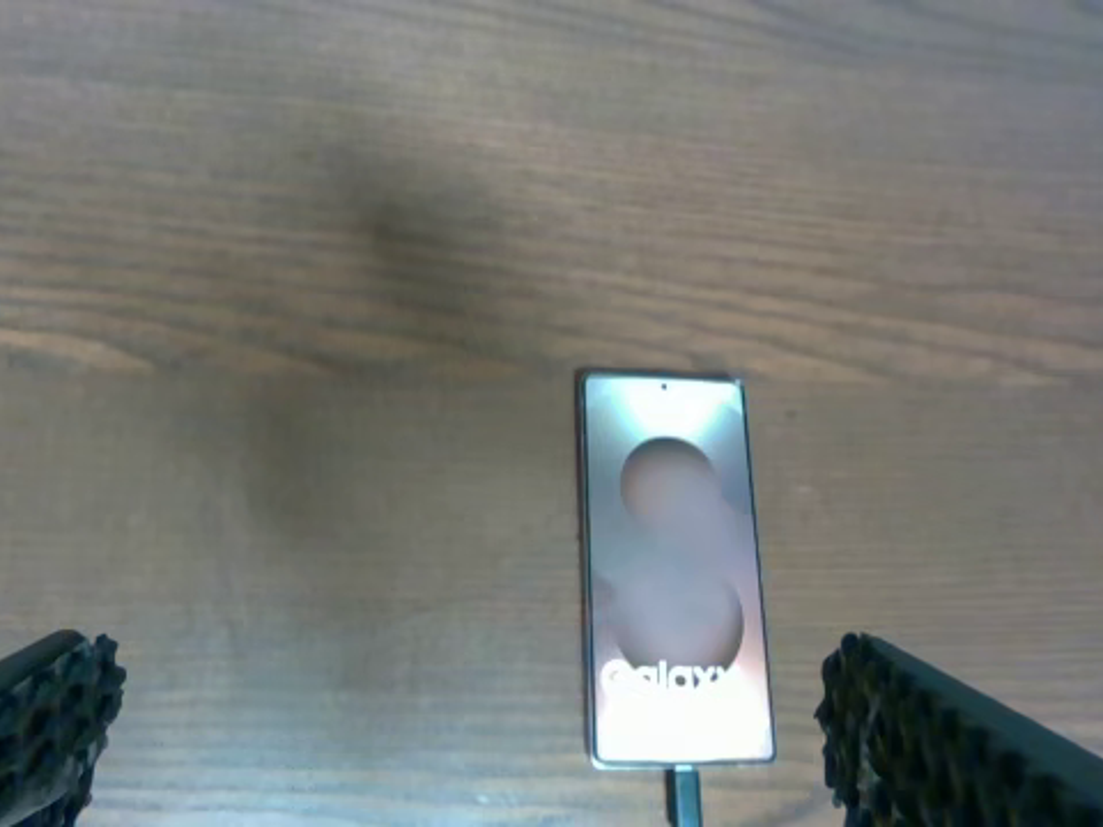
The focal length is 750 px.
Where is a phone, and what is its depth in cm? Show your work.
Pixel: (672, 552)
Endpoints: (663, 376), (683, 763)
Apparent size = √((683 − 663)² + (763 − 376)²) = 388 px
True size ≈ 16.2 cm
Depth = focal length × true size / apparent size = 750 × 16.2 / 388 = 31.3 cm
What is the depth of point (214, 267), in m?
0.331
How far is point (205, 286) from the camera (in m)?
0.328
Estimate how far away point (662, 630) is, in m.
0.308
